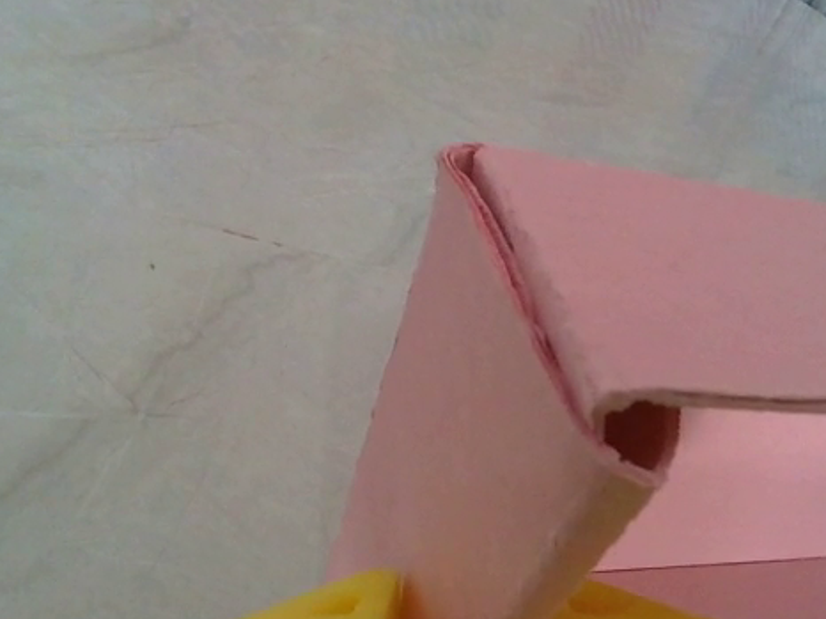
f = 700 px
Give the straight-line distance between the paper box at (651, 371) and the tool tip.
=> 5.2 centimetres
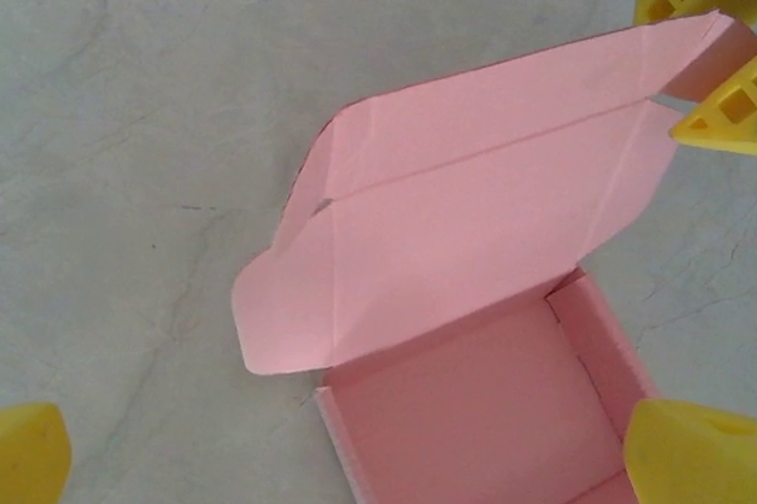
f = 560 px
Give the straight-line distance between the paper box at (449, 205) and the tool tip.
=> 12.6 centimetres
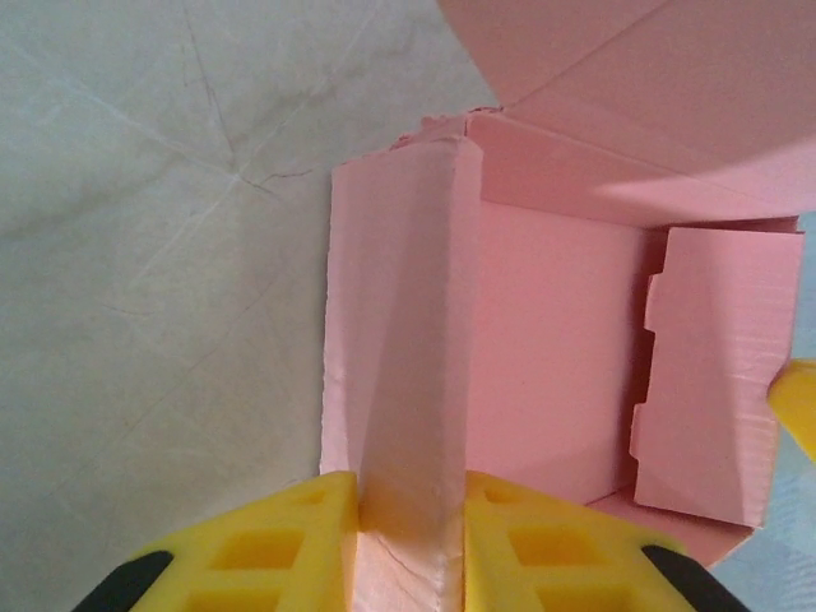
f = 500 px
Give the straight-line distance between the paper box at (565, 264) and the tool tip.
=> 9.1 centimetres
